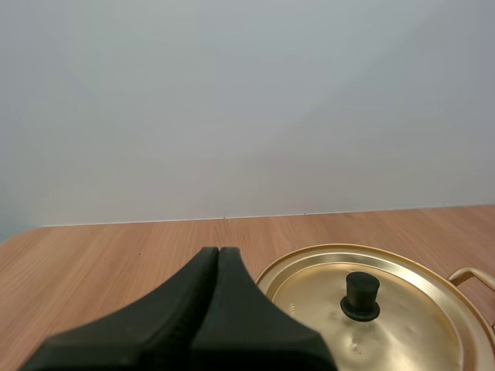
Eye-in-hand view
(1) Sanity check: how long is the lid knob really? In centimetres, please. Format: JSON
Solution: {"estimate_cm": 3.2}
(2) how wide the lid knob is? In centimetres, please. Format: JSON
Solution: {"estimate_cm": 2.1}
